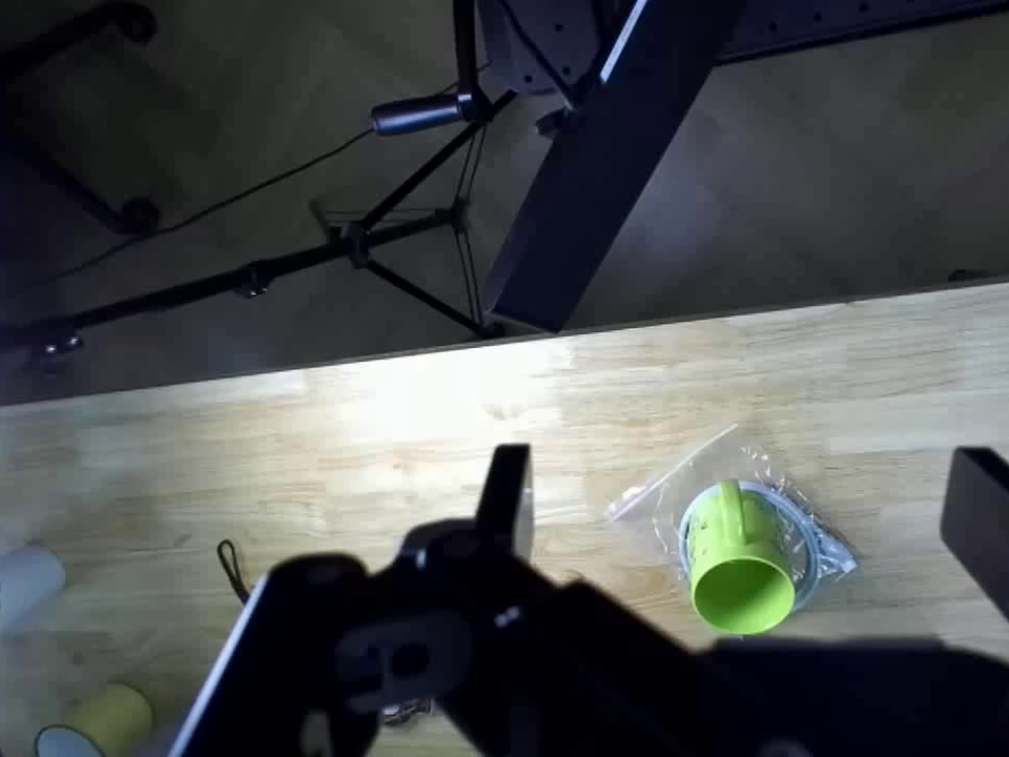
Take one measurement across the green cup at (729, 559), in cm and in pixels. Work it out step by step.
Physical size ≈ 7.6 cm
Edge pixels: (690, 569), (779, 548)
Size in pixels = √((779 − 690)² + (569 − 548)²) = 91 px
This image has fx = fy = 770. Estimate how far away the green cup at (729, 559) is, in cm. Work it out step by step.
Depth = focal length × physical size / size in pixels = 770 × 7.6 / 91 = 64.3 cm
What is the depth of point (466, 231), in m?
1.41
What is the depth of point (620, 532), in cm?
76.1
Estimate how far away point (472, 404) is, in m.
0.75
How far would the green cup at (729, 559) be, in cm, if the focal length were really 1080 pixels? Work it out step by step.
Depth = focal length × physical size / size in pixels = 1080 × 7.6 / 91 = 90.2 cm
